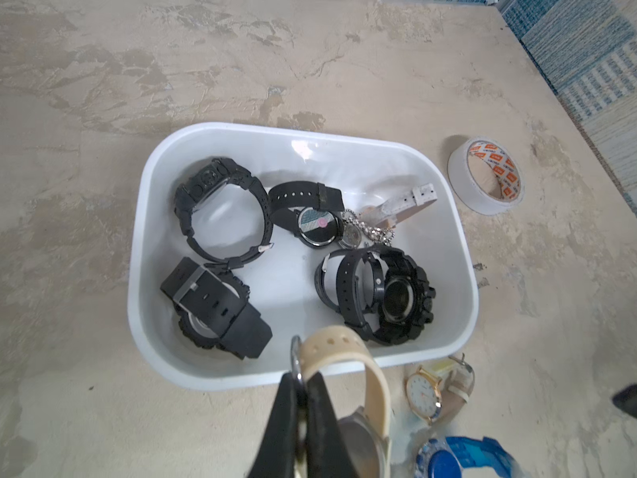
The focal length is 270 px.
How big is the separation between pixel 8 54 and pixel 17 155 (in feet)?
0.32

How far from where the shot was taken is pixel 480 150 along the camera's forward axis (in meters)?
0.35

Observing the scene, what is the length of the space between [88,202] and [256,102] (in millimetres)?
177

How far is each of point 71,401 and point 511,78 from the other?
2.139 feet

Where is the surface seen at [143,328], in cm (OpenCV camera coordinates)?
(-9.2, 4.4, 13.6)

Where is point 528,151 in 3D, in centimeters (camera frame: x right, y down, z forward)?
(30.3, -11.9, 40.3)

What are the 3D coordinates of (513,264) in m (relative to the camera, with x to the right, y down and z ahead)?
(0.226, 0.027, 0.327)

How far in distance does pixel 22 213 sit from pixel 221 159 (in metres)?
0.15

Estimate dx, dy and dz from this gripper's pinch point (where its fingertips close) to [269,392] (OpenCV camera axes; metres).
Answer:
(-0.032, 0.061, 0.109)

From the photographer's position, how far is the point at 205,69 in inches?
10.62

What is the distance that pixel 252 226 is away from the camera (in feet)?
0.77

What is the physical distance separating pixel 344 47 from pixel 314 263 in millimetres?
279

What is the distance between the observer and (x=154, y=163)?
16.2 cm

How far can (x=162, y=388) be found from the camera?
0.18m

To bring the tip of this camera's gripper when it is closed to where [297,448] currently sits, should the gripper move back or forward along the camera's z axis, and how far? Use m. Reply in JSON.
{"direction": "back", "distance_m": 0.022}

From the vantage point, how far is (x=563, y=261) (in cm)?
35.5

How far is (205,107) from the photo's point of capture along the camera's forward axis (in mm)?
256

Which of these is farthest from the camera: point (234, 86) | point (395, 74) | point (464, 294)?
point (395, 74)

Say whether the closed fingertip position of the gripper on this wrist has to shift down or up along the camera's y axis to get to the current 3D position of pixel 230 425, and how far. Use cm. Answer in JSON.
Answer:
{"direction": "down", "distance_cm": 7.7}

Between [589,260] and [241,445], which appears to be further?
[589,260]

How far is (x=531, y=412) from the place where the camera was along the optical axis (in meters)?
0.27

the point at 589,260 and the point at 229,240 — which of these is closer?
the point at 229,240

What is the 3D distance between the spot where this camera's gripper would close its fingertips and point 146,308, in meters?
0.10

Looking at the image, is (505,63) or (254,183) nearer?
(254,183)

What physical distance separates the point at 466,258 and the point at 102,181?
11.89 inches

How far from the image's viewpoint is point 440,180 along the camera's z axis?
0.800ft

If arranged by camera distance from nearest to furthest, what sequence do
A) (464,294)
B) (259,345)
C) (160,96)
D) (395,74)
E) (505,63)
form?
(259,345)
(464,294)
(160,96)
(395,74)
(505,63)
